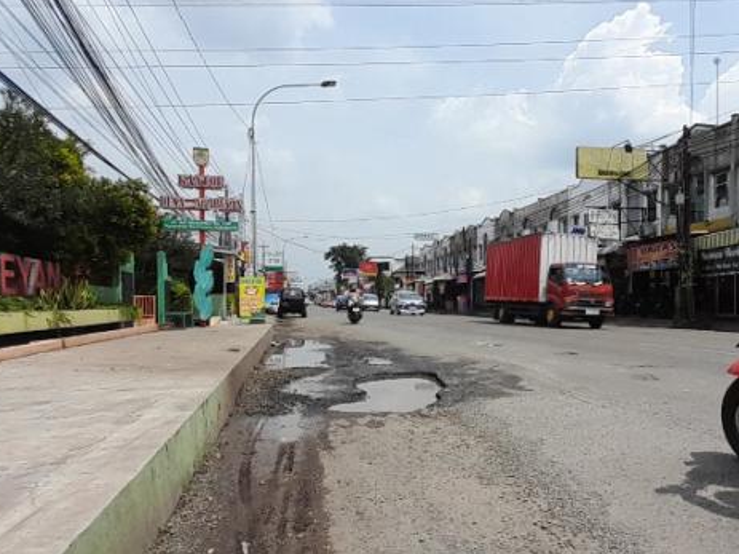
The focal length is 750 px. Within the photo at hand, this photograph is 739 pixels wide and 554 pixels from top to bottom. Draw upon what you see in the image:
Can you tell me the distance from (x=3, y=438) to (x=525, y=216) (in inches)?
1823

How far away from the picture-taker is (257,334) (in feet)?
58.9

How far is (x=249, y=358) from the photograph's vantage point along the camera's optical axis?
40.0ft

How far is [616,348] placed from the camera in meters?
15.3

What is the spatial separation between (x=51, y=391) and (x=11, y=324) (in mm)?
5367

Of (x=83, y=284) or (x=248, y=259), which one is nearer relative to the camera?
(x=83, y=284)

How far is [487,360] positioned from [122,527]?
9.97 m

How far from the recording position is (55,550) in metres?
2.75

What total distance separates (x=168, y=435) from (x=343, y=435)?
7.59ft

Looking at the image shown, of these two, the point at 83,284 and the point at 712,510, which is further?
the point at 83,284

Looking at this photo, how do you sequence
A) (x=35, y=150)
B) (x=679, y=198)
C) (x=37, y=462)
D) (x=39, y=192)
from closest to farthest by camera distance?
(x=37, y=462)
(x=39, y=192)
(x=35, y=150)
(x=679, y=198)

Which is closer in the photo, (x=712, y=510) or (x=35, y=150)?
(x=712, y=510)

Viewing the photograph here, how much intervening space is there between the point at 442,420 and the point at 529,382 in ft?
9.52

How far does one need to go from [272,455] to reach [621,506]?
112 inches

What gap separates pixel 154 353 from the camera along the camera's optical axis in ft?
39.5

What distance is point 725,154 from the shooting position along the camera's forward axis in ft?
92.6

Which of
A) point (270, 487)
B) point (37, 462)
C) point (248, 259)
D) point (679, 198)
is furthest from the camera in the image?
point (248, 259)

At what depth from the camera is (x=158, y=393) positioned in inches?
280

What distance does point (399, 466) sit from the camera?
5608 millimetres

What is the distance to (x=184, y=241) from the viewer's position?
33.0m

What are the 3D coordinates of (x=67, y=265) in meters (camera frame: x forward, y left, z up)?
(16.46, 6.65, 0.25)

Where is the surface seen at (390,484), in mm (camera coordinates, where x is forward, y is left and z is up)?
(5133, -140, -1412)

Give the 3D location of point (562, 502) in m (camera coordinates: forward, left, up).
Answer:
(4.67, -1.19, -1.39)
